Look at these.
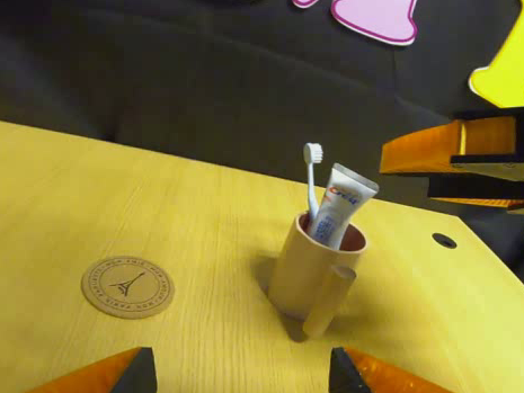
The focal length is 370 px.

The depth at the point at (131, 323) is 11.1 inches.
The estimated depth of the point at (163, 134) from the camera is 23.4 inches.
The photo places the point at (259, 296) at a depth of 14.5 inches.
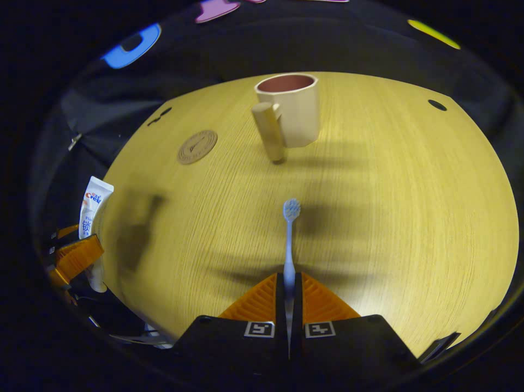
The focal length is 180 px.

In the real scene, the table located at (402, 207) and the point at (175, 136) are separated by 18.3 inches, point to point.
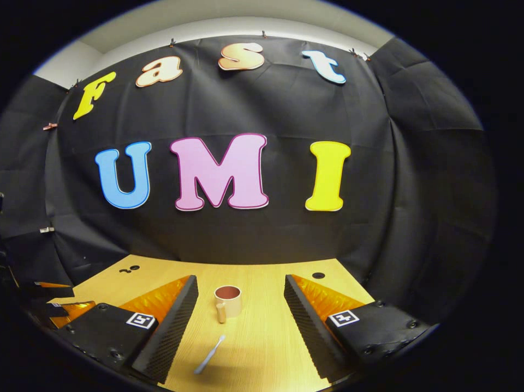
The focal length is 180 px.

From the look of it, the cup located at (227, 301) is 14.5 inches from the camera.
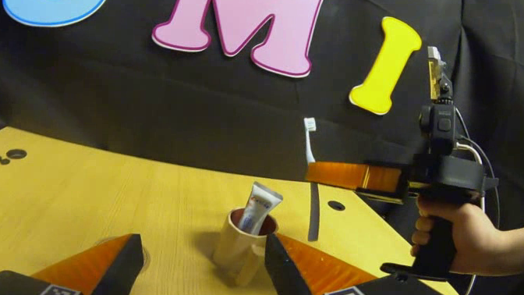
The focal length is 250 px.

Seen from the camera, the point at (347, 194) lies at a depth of 29.2 inches.
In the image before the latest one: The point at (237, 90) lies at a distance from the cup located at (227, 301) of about 31.6 inches.
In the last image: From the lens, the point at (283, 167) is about 27.0 inches away.
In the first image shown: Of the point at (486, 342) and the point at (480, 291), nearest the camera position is the point at (486, 342).
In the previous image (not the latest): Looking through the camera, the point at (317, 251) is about 28.5 inches away.
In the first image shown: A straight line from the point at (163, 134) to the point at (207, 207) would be 7.5 inches long.
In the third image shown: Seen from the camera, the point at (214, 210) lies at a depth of 25.2 inches.
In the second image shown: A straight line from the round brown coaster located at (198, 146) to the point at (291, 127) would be 7.4 inches long.
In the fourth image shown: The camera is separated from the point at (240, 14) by 17.3 inches.
